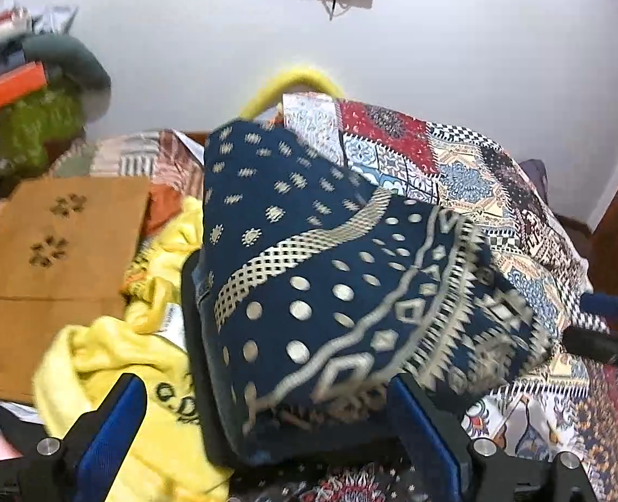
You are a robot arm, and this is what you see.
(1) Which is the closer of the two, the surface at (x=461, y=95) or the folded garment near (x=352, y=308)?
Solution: Pretty sure it's the folded garment near (x=352, y=308).
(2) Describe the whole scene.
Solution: A pile of dark blue fabric with cream patterns sits in the middle, with bright yellow cloth beside it. A brown, flat item lies on the left, and a multicoloured patterned cloth is spread behind the pile against a pale wall. Parts of a black and blue gripper show along the bottom edge.
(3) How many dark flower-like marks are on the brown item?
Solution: Two marks
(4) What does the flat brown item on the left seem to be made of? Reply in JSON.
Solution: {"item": "flat brown item on the left", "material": "cardboard or thick paper"}
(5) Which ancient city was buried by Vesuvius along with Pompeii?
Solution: Herculaneum
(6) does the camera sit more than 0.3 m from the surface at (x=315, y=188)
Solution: no
